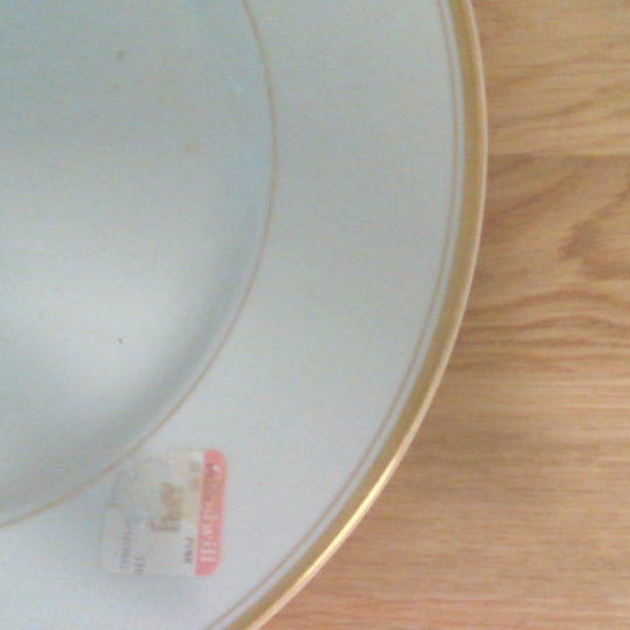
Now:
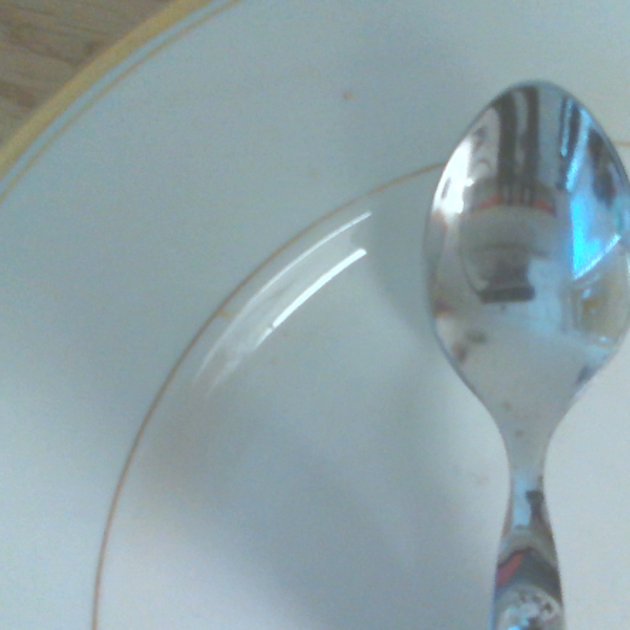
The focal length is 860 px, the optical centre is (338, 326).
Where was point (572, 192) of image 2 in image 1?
out of view
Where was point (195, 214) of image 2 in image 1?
out of view
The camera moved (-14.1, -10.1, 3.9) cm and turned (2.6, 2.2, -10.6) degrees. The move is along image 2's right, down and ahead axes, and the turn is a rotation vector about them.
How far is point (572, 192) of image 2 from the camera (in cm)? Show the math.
In image 1: out of view, so can't triangulate
Depth ~ 12.8 cm
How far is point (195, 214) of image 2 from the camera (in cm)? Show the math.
In image 1: out of view, so can't triangulate
Depth ~ 14.4 cm
